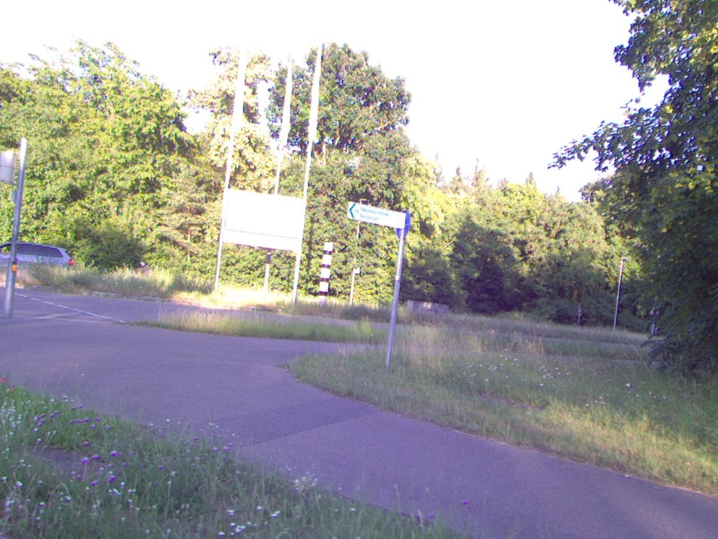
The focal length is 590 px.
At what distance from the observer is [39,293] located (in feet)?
64.4

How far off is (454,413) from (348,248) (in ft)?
138

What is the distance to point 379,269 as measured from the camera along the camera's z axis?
50.5m

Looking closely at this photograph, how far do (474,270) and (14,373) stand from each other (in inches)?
2254

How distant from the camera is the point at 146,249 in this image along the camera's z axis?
4391cm

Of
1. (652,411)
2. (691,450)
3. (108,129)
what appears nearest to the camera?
(691,450)

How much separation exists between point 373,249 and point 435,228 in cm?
1196

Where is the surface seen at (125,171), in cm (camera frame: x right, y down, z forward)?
(-1921, -774, 5124)

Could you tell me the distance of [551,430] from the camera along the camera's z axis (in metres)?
6.49

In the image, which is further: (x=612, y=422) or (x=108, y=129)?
(x=108, y=129)

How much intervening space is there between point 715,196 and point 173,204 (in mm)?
43080

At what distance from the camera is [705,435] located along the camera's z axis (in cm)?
659

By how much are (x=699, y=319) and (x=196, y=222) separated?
4065cm

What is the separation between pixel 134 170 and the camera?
49.9 meters

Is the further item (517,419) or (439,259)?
(439,259)

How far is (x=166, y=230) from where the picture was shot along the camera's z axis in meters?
46.1

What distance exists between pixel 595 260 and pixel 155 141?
49041mm

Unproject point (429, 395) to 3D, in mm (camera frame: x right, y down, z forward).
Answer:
(944, 1622, 7784)

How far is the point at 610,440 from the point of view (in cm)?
619

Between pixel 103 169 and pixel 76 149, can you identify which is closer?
pixel 76 149

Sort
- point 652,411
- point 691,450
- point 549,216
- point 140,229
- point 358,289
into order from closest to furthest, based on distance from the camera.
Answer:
point 691,450, point 652,411, point 140,229, point 358,289, point 549,216

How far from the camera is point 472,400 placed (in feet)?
25.3

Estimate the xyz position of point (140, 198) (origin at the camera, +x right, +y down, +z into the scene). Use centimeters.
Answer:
(-1805, -553, 5114)
